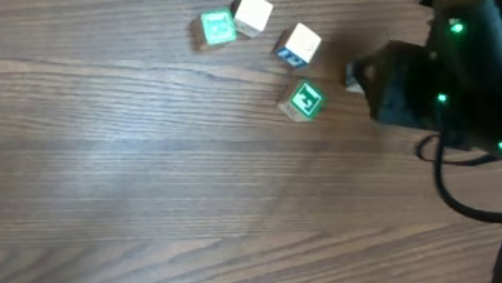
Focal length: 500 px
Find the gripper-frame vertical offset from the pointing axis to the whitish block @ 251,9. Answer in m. down: 0.075
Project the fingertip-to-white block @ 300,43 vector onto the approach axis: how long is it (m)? 0.382
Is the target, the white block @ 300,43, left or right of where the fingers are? right
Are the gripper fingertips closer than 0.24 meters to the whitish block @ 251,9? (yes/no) No
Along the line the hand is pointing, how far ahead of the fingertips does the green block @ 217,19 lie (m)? 0.371
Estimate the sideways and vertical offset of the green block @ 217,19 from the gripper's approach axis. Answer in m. left: 0.007, then down: 0.079
